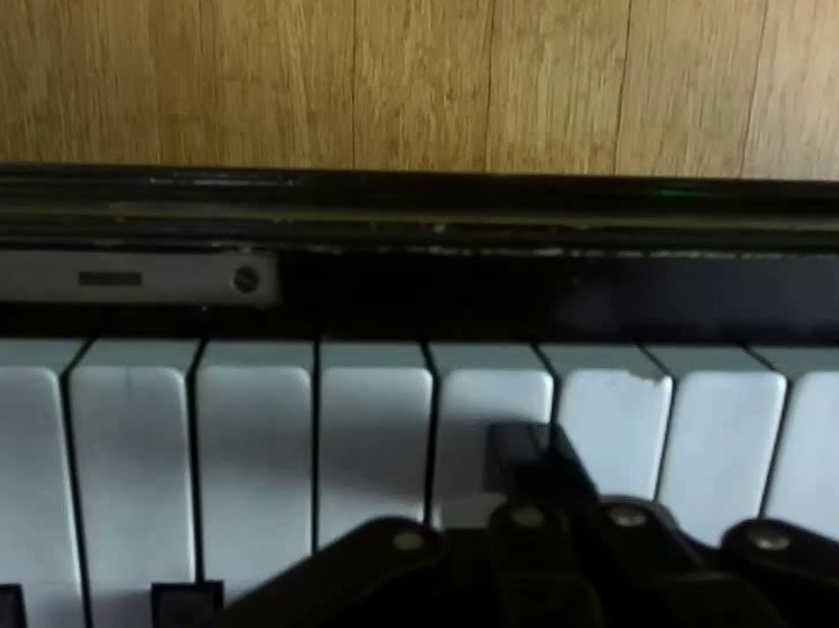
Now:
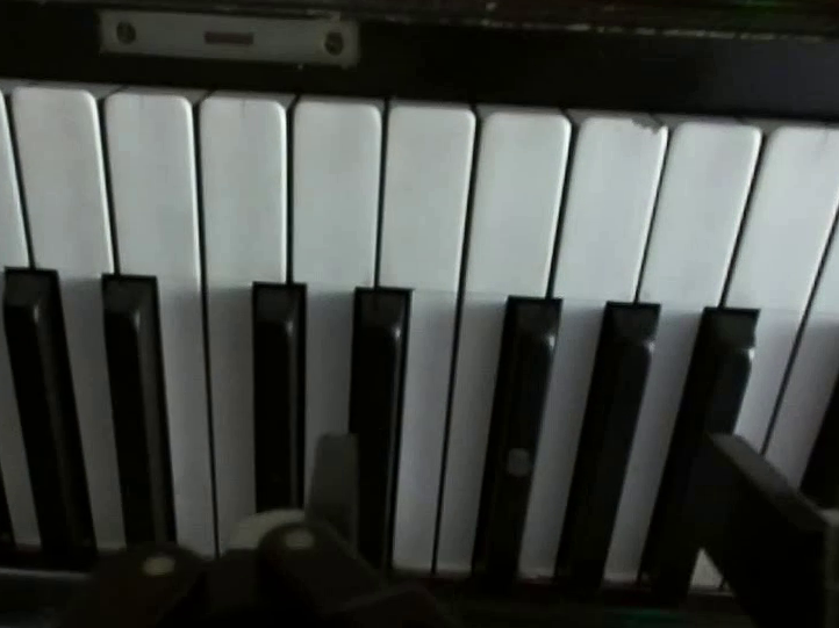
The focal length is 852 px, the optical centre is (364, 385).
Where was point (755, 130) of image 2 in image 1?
[779, 377]
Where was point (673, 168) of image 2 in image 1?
[681, 424]
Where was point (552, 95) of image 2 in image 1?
[522, 330]
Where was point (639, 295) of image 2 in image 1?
hidden
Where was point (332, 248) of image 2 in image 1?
[255, 535]
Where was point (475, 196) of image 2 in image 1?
[437, 466]
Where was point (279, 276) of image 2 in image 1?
[186, 574]
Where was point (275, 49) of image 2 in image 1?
[171, 288]
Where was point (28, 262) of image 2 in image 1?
out of view
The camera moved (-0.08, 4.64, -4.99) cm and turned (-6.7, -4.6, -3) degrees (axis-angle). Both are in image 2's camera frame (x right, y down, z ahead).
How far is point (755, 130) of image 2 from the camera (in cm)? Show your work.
Same point in image 1: (779, 377)
Lens distortion: small
With the camera's turn undone = (779, 377) rotated by (6.7, 4.6, 3) degrees = (873, 299)
Disparity in y = 299 - 130 = 169 px
Pixels from centre = 299 - 385 = -86 px
Depth = (focal length * move down - pixels from centre * move ahead) / disparity = (852 * 4.64 - (-86) * (-4.99)) / 169 = (3953.28 - 429.14) / 169 = 3524.14 / 169 = 20.9 cm
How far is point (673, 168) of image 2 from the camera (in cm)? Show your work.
Same point in image 1: (681, 424)
Lens distortion: small
With the camera's turn undone = (681, 424) rotated by (6.7, 4.6, 3) degrees = (762, 343)
Disparity in y = 343 - 168 = 175 px
Pixels from centre = 343 - 385 = -42 px
Depth = (focal length * move down - pixels from centre * move ahead) / disparity = (852 * 4.64 - (-42) * (-4.99)) / 175 = (3953.28 - 209.58) / 175 = 3743.7 / 175 = 21.4 cm
